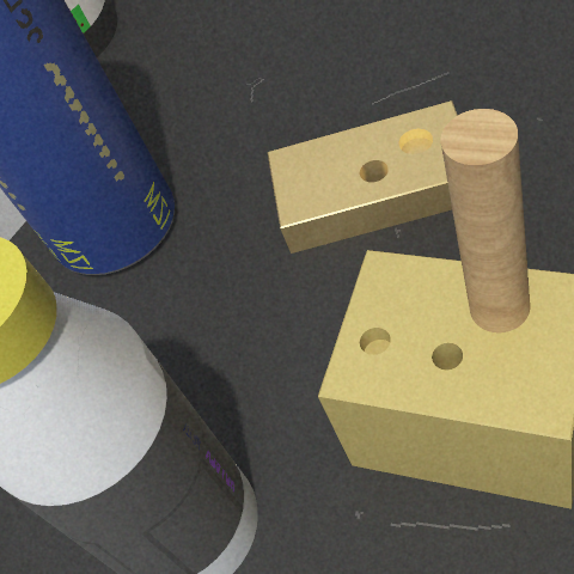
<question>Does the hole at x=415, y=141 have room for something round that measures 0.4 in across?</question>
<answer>yes</answer>
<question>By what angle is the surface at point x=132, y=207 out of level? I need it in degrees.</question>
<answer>90 degrees</answer>
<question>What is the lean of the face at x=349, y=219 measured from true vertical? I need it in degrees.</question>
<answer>0 degrees</answer>
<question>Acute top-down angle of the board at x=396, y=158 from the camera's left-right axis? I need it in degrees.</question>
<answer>8 degrees</answer>
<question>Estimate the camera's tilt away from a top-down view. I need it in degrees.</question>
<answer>38 degrees</answer>
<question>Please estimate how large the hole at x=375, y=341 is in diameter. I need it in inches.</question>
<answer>0.4 in</answer>
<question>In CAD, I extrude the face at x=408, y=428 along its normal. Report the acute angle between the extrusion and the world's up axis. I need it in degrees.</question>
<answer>90 degrees</answer>
